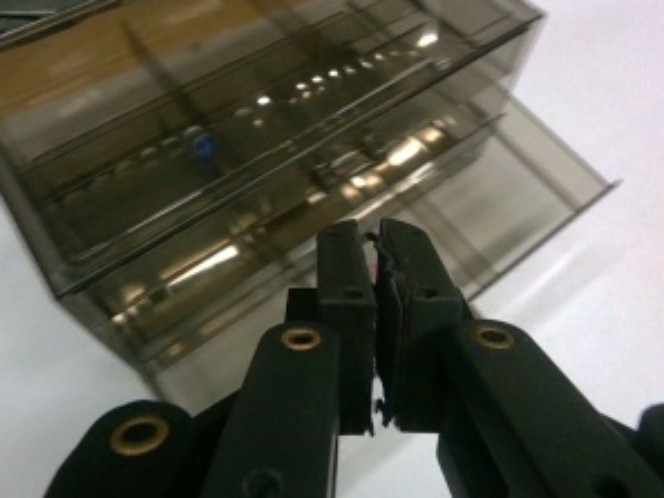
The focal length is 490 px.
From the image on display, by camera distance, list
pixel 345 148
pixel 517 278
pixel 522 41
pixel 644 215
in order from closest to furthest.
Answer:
pixel 345 148, pixel 522 41, pixel 517 278, pixel 644 215

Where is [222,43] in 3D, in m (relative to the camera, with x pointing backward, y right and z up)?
(-0.250, -0.057, 0.107)

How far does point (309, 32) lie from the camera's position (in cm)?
25.5

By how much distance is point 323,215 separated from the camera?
22.8 centimetres

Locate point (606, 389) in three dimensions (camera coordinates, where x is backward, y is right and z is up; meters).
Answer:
(-0.249, 0.140, -0.072)

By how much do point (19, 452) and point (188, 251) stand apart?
140 millimetres

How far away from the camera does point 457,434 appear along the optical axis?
0.246 ft

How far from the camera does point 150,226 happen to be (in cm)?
16.5

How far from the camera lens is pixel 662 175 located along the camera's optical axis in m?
0.314

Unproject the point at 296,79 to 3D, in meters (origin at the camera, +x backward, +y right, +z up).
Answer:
(-0.243, -0.018, 0.086)

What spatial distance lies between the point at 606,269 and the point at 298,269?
178 mm

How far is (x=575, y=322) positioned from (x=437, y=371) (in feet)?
0.714

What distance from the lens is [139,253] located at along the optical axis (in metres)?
0.161

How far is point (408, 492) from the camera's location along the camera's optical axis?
0.734 feet

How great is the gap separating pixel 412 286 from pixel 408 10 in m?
0.233

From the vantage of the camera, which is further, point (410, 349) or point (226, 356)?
point (226, 356)

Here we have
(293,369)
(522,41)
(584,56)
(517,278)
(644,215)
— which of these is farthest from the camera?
(584,56)

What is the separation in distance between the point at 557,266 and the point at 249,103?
0.193 meters

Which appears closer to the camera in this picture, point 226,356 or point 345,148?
point 345,148

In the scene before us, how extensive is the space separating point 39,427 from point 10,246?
0.106 m

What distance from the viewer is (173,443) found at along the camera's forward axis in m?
0.057

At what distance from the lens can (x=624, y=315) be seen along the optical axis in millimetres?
268

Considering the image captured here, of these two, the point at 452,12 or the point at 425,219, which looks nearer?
the point at 452,12
